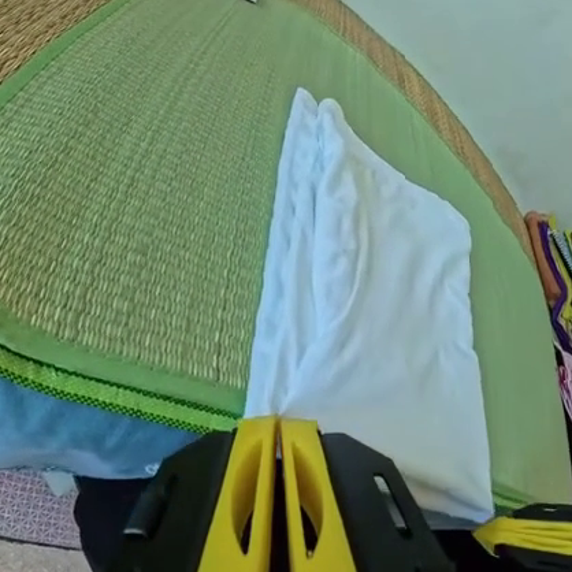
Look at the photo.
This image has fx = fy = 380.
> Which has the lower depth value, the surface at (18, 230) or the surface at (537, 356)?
surface at (18, 230)
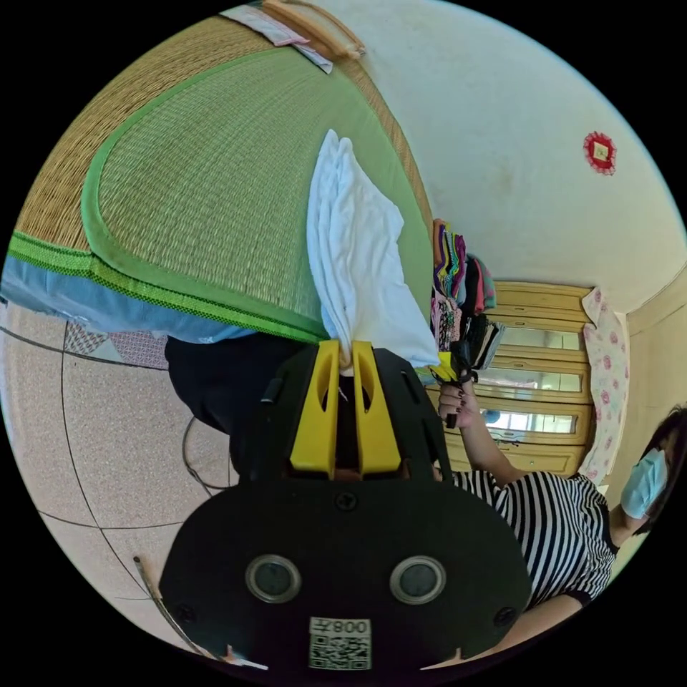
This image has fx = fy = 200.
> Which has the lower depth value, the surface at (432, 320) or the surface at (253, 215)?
surface at (253, 215)
